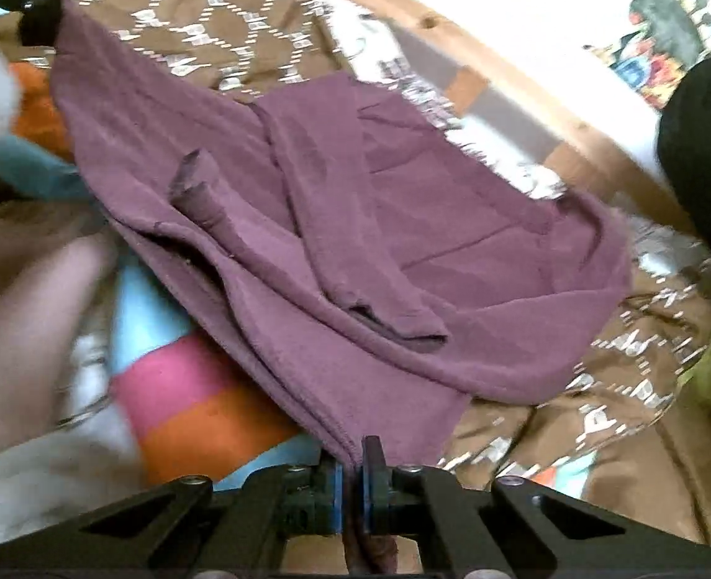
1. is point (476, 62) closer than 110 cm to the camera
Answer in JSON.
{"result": true}
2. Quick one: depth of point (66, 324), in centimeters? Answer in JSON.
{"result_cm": 23.0}
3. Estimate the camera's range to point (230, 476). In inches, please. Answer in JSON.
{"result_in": 8.3}
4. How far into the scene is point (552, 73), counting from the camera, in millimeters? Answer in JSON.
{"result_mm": 659}
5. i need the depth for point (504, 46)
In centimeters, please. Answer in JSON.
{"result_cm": 67.1}
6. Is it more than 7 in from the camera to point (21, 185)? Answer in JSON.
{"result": true}
